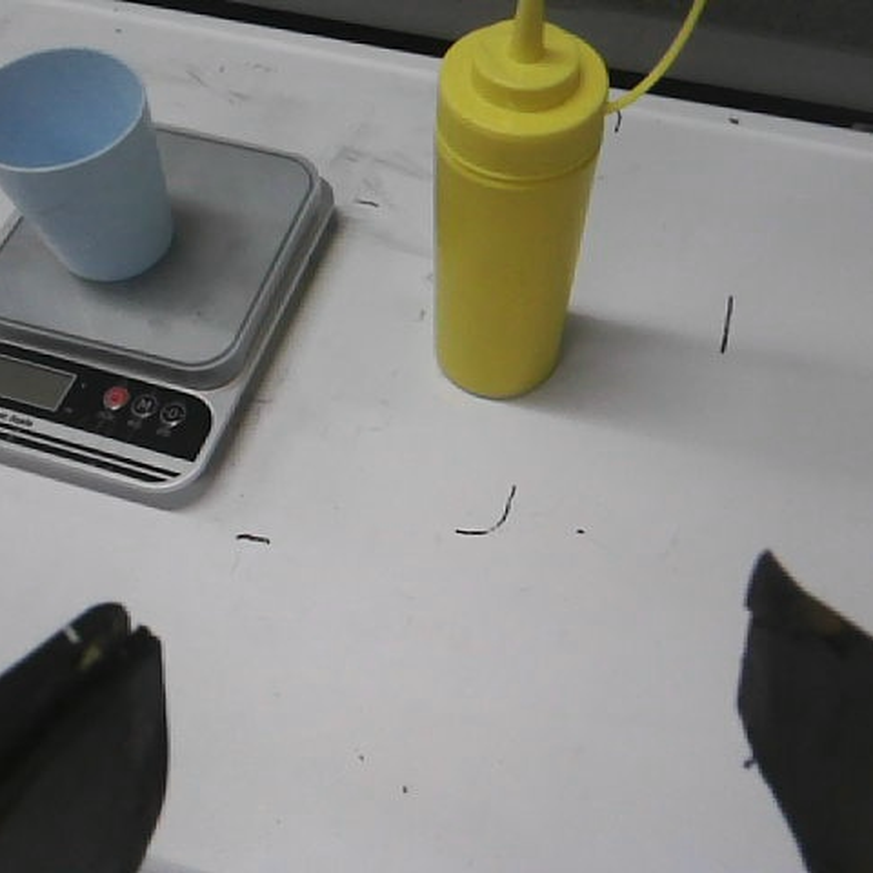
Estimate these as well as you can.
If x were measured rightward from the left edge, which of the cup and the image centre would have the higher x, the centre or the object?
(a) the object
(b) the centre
b
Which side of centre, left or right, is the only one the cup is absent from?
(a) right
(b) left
a
